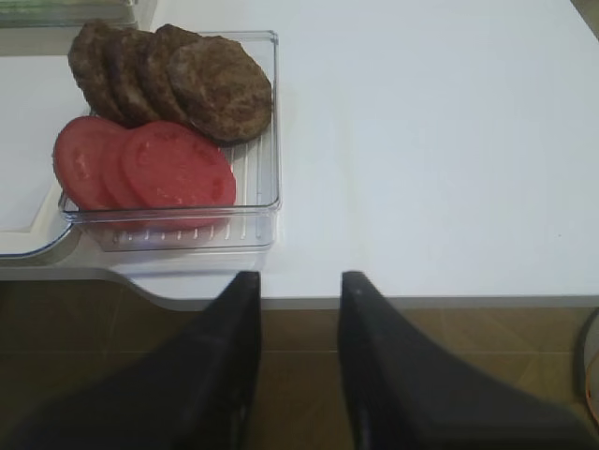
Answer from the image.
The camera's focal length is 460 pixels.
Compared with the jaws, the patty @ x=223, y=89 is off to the left.
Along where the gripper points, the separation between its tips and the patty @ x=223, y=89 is 261 millimetres.
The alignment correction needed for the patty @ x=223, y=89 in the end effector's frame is 59 millimetres left and 25 millimetres up.
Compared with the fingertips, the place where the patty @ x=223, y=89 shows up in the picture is higher.
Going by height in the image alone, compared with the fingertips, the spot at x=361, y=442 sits lower.
